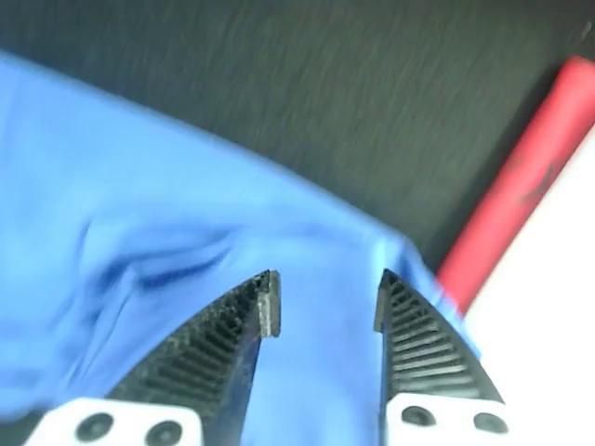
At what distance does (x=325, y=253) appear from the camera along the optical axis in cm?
18.1

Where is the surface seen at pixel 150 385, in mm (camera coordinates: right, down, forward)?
(-28, 33, 84)

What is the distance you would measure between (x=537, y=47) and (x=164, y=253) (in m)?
0.176

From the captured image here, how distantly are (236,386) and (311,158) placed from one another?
10.8 centimetres

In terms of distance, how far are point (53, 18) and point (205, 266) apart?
114 millimetres

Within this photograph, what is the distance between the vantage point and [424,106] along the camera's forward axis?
17.8 centimetres

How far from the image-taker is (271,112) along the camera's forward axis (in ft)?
0.575

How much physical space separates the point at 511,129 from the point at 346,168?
2.85 inches

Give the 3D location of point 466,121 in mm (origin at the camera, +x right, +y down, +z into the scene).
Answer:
(73, -41, 180)

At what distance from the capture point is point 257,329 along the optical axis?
114 millimetres

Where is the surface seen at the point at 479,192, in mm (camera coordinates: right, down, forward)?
(81, -11, 185)

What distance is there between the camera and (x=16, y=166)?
0.169 metres

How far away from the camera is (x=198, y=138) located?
0.567 ft

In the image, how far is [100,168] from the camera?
171 mm

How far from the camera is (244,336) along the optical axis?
0.332 feet

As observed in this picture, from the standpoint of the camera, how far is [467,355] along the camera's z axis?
0.094 meters

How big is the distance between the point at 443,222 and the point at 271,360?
98 mm

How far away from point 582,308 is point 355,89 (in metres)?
0.141
